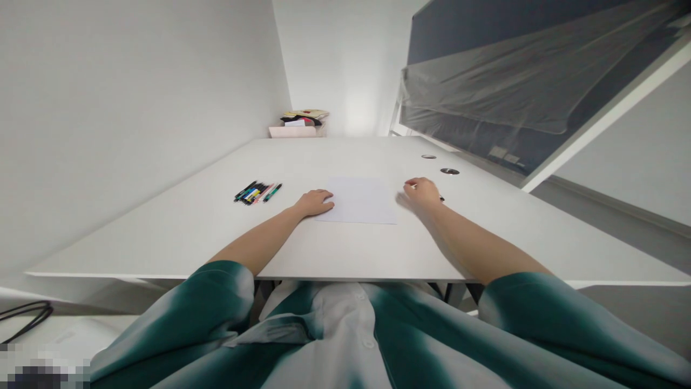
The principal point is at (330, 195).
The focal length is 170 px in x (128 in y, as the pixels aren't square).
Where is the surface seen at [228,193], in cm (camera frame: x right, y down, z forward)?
(-35.3, -0.8, 58.1)

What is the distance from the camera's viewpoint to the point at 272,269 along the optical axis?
0.430 meters

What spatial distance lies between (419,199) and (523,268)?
8.97 inches

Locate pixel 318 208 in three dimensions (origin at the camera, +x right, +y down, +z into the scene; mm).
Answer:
(-32, 46, 455)

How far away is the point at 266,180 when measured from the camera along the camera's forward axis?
26.18 inches

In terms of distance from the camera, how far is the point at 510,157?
72.4 cm

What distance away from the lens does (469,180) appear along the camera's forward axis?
641mm

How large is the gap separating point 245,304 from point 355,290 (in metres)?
0.187

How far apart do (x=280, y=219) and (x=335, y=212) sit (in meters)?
0.158

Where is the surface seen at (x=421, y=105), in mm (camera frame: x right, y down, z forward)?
(676, -892, 1253)

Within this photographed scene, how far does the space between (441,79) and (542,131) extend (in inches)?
30.74

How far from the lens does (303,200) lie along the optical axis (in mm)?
457

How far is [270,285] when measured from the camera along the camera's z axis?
51.0 centimetres

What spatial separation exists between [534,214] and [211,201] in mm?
1046

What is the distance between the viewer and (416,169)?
73.8cm

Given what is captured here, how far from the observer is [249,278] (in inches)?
10.77

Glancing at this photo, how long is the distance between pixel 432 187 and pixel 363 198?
0.190 m

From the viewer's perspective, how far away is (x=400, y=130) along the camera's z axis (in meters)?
1.971
